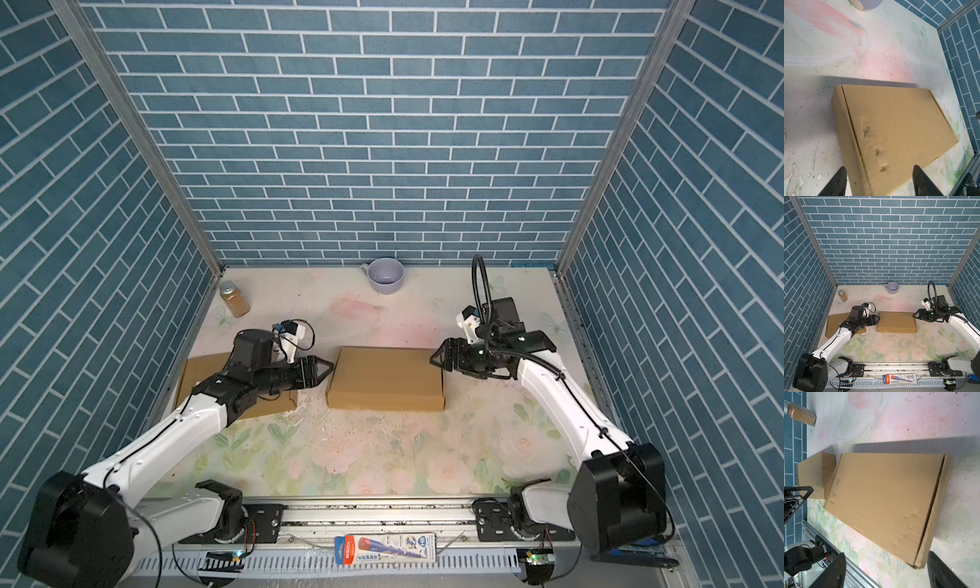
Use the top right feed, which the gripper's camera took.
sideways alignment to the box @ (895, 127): Right by 3.3 cm
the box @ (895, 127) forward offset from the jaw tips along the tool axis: 10.2 cm
